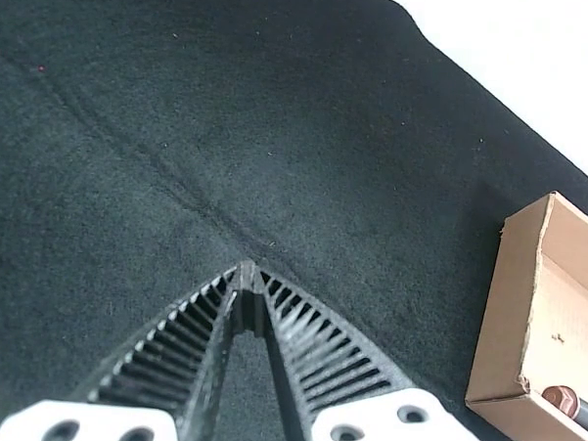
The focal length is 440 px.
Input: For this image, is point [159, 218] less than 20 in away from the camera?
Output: yep
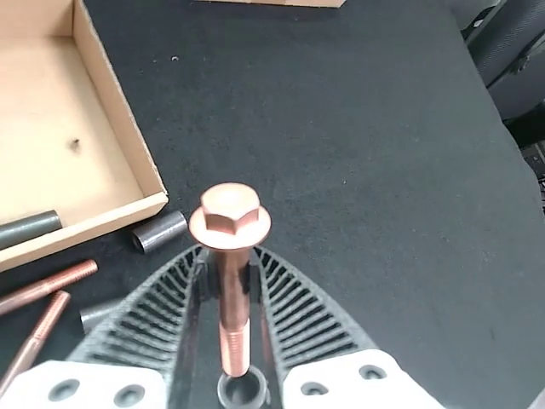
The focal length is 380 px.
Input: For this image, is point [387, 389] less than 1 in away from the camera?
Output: nope
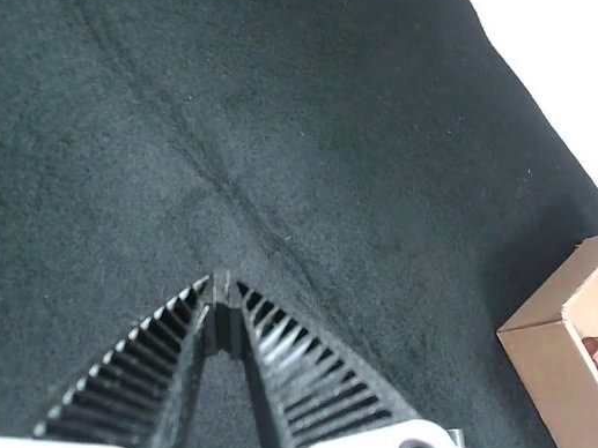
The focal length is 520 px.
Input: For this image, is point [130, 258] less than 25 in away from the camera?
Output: yep
